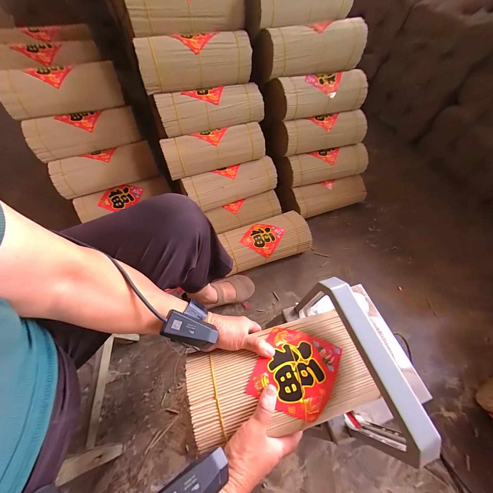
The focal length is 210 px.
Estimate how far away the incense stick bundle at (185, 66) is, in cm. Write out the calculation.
Endpoints: (138, 66), (252, 55)
True size ≈ 33.9 cm
Size in the image = √((252 - 138)² + (66 - 55)²) = 115 px
Distance = focal length · true size / size in the image = 210 · 33.9 / 115 = 61.9 cm
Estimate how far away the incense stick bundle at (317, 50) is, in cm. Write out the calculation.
Endpoints: (252, 58), (366, 40)
True size ≈ 37.8 cm
Size in the image = √((366 - 252)² + (58 - 40)²) = 115 px
Distance = focal length · true size / size in the image = 210 · 37.8 / 115 = 69.0 cm
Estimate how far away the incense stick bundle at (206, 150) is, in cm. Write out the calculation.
Endpoints: (165, 160), (263, 136)
True size ≈ 32.5 cm
Size in the image = √((263 - 165)² + (160 - 136)²) = 101 px
Distance = focal length · true size / size in the image = 210 · 32.5 / 101 = 67.6 cm
